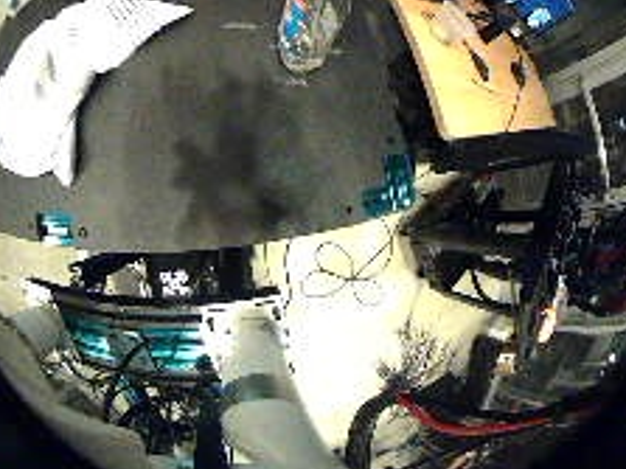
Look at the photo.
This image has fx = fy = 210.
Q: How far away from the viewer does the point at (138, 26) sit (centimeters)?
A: 13.8 centimeters
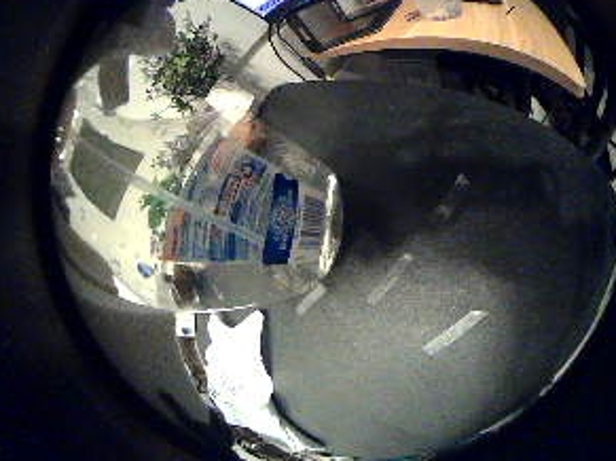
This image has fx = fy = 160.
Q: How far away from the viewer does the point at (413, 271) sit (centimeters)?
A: 9.9 centimeters
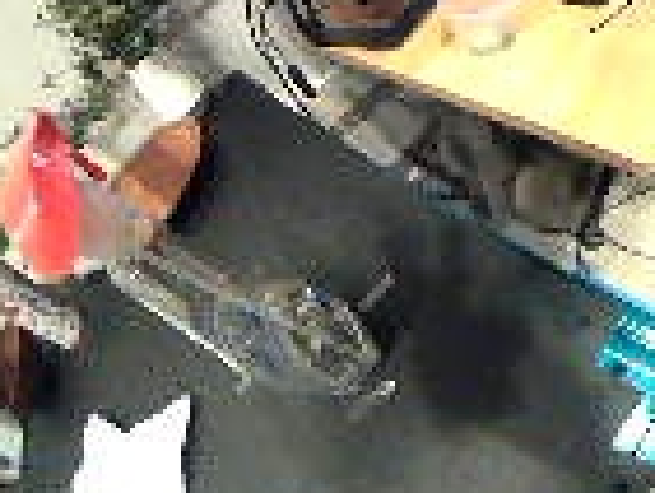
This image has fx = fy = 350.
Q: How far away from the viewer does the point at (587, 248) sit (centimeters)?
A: 87.2 centimeters
